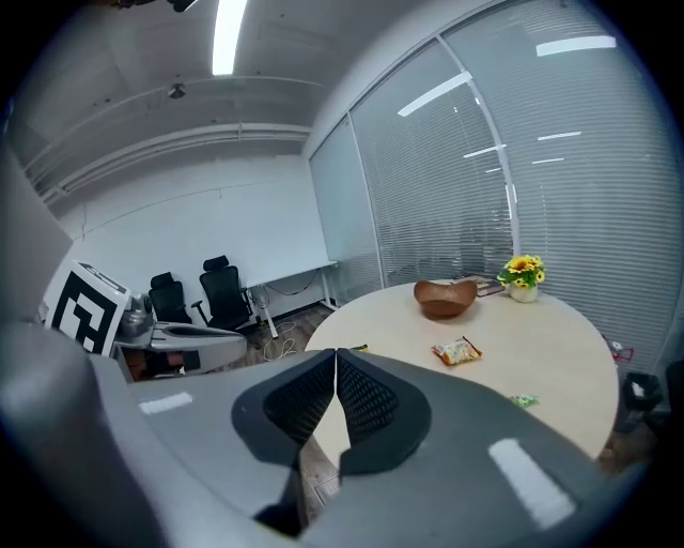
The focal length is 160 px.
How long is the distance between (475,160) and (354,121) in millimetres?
1229

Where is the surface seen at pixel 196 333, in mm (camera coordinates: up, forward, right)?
(-75, 150, -173)

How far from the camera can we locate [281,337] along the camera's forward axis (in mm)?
1908

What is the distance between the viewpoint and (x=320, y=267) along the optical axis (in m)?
2.145

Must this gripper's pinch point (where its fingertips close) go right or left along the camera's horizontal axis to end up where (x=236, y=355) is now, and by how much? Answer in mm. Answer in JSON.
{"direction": "left", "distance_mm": 102}

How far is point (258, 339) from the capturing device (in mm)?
1871

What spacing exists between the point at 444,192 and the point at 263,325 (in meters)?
2.587

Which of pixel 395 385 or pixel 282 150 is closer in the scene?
pixel 395 385

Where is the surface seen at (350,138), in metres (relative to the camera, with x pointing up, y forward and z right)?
(1.359, 1.382, 0.105)

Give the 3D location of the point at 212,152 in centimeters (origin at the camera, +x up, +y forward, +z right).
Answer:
(176.4, 169.5, -189.4)

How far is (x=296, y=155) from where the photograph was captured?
7.279ft

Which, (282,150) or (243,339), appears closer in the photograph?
(243,339)

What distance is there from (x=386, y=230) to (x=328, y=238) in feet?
3.491

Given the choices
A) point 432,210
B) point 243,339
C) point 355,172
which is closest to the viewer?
point 243,339

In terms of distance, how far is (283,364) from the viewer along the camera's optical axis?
82 millimetres

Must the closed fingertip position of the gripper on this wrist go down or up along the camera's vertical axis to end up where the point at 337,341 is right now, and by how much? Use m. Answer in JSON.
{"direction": "down", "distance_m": 0.183}

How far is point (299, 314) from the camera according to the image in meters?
2.481

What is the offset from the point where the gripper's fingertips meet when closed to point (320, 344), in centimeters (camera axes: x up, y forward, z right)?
(-19.3, 41.0, -5.9)

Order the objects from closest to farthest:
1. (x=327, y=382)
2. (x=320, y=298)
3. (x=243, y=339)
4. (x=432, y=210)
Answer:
(x=327, y=382), (x=243, y=339), (x=432, y=210), (x=320, y=298)

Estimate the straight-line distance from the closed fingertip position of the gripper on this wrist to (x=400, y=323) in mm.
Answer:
507

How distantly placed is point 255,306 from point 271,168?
2.027 metres

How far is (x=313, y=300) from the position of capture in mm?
2446

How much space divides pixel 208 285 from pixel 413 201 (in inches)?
94.88

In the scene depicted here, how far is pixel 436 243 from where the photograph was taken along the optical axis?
1.035 m

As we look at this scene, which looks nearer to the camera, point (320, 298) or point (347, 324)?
point (347, 324)

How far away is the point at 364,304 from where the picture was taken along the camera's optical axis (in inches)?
30.31

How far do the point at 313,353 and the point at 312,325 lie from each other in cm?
214.9
